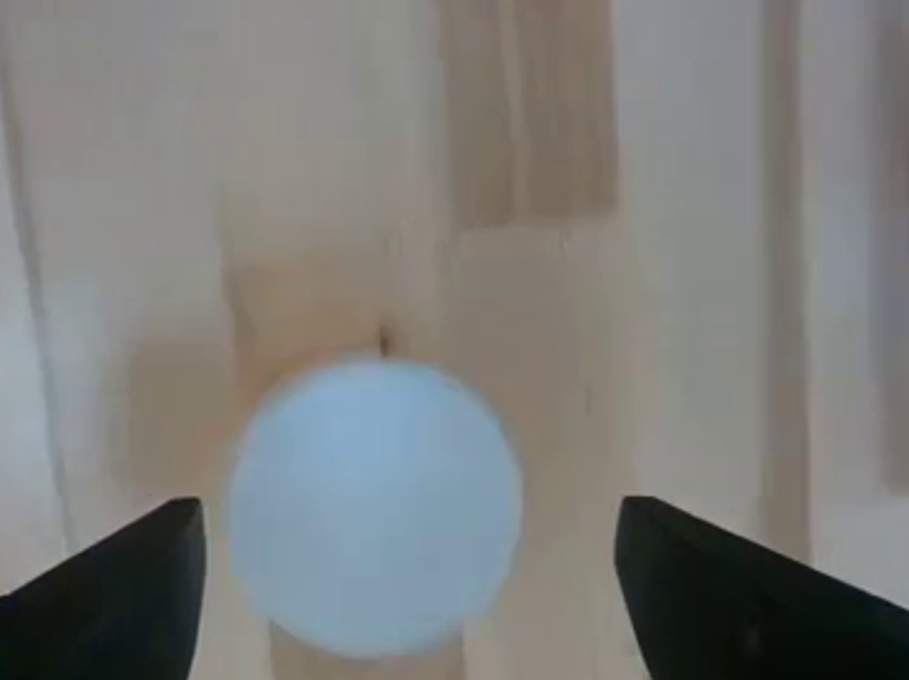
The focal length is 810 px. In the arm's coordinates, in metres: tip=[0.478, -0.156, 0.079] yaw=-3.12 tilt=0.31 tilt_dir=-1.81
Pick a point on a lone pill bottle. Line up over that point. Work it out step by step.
Lone pill bottle: pixel (373, 510)
Going straight down, the gripper lands at: (407, 517)
Error right in the image: about -0.005 m
Error up in the image: about 0.001 m
Image right, in the arm's axes = (cos(yaw), sin(yaw)) = (cos(-3.12), sin(-3.12)) = (-1.000, -0.022)
Image up, in the arm's axes = (-sin(yaw), cos(yaw)) = (0.022, -1.000)
Move = error right * image right + error up * image up = -0.005 * (-1.000, -0.022) + 0.001 * (0.022, -1.000) = (0.005, -0.001) m
New position = tip + move = (0.478, -0.156) + (0.005, -0.001) = (0.483, -0.157) m
Distance to move = sqrt(0.005^2 + (-0.001)^2) = 0.005 m
Already lined up (within 0.02 m)? 0.005 < 0.02, so yes
